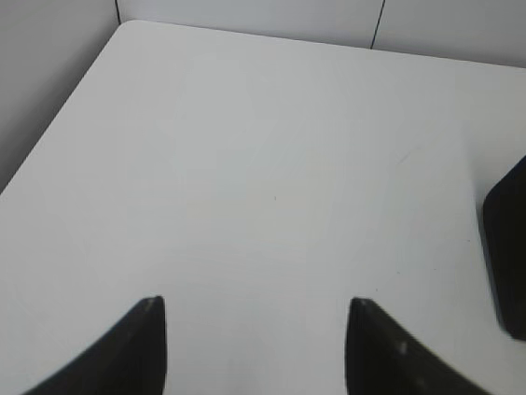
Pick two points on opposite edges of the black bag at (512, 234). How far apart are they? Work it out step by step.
Real span ≈ 13.4 cm
Endpoints: (512, 169), (512, 336)
Apparent span = 336 - 169 = 167 px
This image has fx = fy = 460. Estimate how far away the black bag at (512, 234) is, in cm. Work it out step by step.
Distance from the camera = focal length * real span / apparent span = 460 * 13.4 / 167 = 36.9 cm
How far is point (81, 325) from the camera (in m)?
0.318
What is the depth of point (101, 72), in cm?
52.6
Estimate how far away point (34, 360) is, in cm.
29.9
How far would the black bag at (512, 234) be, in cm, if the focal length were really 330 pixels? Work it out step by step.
Distance from the camera = focal length * real span / apparent span = 330 * 13.4 / 167 = 26.5 cm
